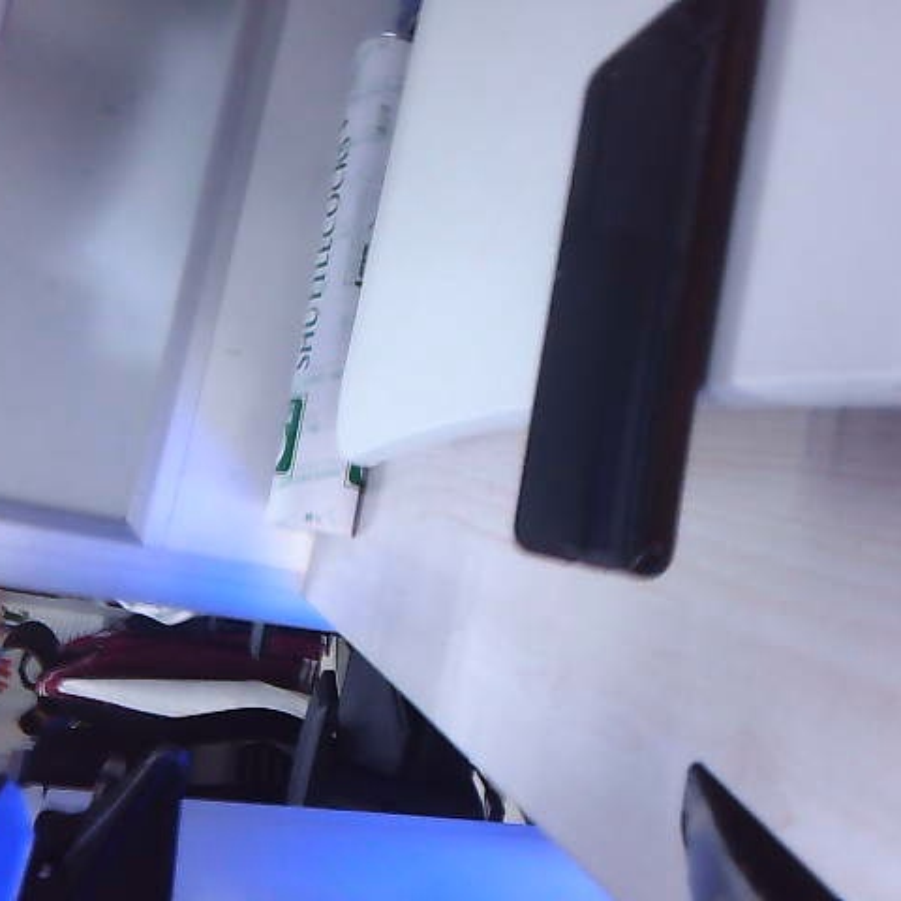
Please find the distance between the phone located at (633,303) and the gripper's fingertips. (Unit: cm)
15.9 centimetres

